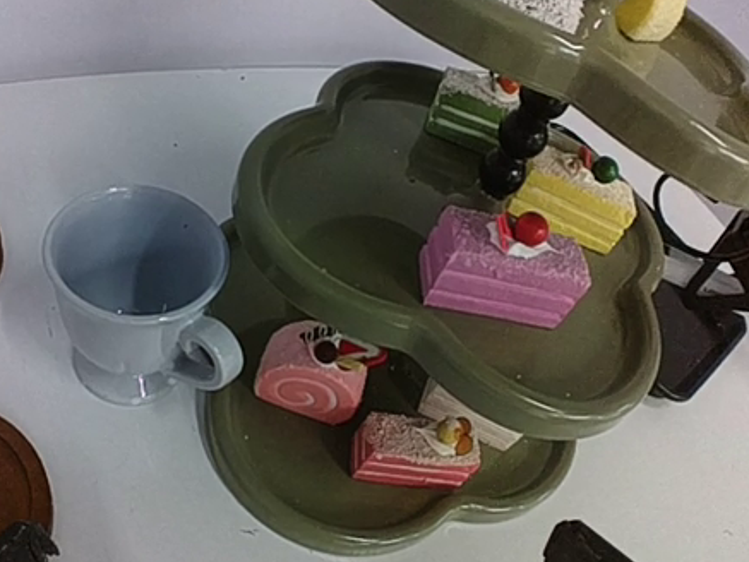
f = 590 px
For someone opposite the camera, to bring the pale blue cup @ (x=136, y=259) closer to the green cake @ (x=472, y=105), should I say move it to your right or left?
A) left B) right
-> A
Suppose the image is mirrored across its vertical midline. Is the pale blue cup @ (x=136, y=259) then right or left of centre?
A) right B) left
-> A
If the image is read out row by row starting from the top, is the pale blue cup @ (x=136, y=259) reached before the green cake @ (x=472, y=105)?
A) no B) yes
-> A
